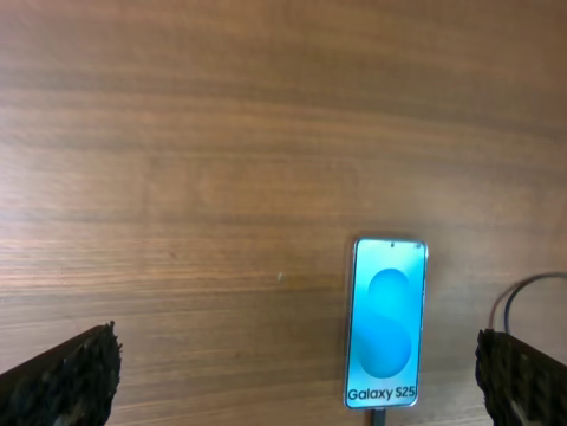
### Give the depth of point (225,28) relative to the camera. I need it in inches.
I'd say 12.2 inches.

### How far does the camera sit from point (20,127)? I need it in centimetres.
Approximately 27.5 centimetres.

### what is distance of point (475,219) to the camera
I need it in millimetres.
That's 362 millimetres.

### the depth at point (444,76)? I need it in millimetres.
Around 358 millimetres.

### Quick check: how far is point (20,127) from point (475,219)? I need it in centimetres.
Just about 38.5 centimetres.

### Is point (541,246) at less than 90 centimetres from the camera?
Yes.

